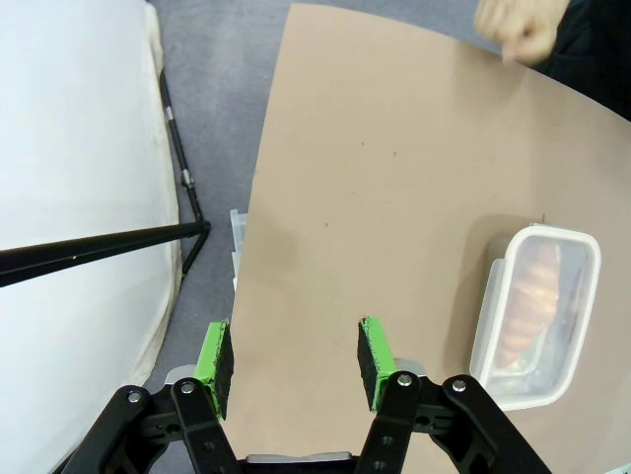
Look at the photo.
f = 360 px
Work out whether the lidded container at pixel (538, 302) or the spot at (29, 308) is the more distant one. spot at (29, 308)
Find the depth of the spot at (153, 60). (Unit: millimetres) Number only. 1100
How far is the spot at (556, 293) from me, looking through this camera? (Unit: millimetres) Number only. 333
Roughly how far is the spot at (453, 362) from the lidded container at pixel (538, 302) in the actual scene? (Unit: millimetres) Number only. 123
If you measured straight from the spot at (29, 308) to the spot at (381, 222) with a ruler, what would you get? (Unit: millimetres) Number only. 741
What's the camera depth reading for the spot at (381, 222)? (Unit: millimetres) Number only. 340
